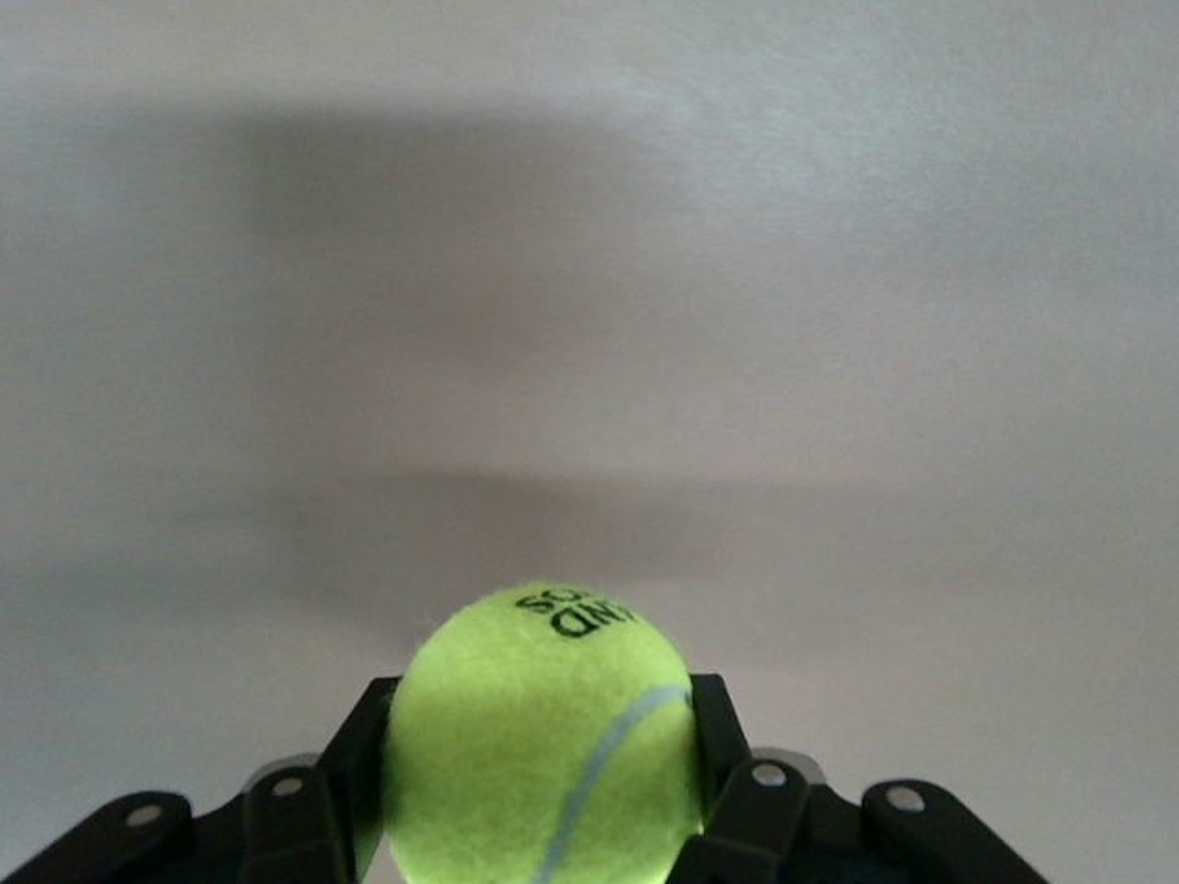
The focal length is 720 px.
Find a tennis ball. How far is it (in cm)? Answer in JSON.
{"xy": [542, 732], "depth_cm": 12.5}
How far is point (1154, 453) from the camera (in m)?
0.220
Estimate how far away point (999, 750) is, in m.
0.269
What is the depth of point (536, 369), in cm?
20.3
